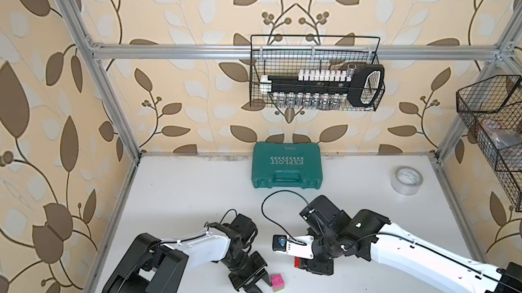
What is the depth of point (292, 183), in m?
1.11
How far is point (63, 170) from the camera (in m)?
0.86
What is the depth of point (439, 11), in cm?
85.5
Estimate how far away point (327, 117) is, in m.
1.14
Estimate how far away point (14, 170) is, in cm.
69.0
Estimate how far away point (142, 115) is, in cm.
113.8
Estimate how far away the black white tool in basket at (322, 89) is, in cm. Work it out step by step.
Endpoints: (322, 69), (323, 109)
True size ≈ 11.2 cm
Apparent size = √((323 - 322)² + (109 - 69)²) = 40 px
Focal length ≈ 320 px
Distance = focal length · true size / apparent size = 320 · 11.2 / 40 = 89.6 cm
